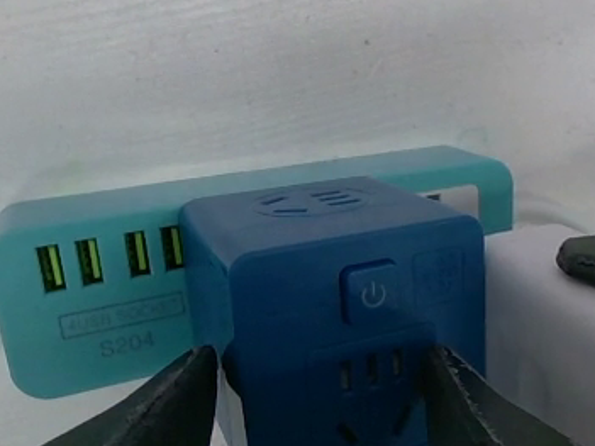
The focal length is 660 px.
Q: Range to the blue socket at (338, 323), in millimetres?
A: 136 millimetres
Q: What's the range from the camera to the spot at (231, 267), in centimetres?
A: 13.0 centimetres
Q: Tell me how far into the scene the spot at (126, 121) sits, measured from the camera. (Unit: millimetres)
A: 201 millimetres
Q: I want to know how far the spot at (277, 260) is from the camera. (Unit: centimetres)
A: 13.1 centimetres
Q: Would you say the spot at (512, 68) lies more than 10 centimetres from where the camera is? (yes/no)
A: yes
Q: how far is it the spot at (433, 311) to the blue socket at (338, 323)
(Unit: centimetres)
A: 2.2 centimetres
